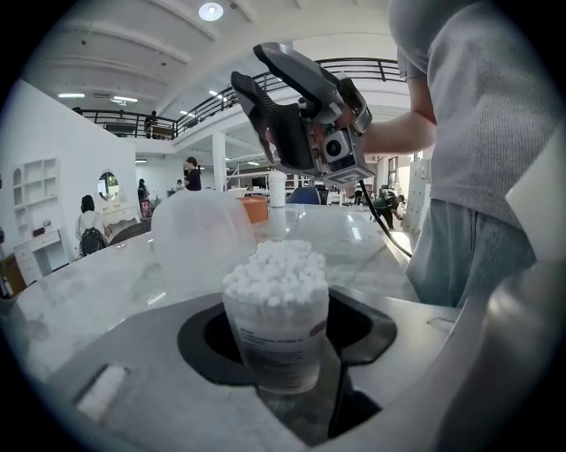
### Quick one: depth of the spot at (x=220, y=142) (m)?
Roughly 2.994 m from the viewpoint.

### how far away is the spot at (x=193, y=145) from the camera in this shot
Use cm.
Maybe 346.5 cm.

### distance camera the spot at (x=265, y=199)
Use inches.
17.7 in or so.

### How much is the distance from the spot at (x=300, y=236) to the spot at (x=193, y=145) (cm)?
I'd say 503.3 cm.

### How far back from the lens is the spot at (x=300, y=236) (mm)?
Approximately 318 mm.

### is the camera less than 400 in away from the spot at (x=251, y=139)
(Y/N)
Y.

